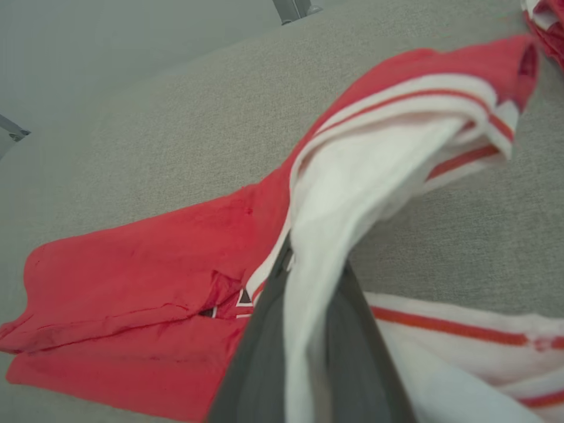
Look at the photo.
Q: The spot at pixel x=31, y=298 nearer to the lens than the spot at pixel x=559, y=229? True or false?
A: false
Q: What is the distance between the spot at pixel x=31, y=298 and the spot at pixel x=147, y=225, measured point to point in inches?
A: 5.5
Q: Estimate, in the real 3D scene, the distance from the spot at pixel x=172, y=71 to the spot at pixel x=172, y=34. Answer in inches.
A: 13.7
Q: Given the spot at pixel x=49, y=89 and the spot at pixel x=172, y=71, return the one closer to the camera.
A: spot at pixel x=172, y=71
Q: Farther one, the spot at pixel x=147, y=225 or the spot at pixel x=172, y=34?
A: spot at pixel x=172, y=34
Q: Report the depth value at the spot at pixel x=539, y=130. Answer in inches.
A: 6.7
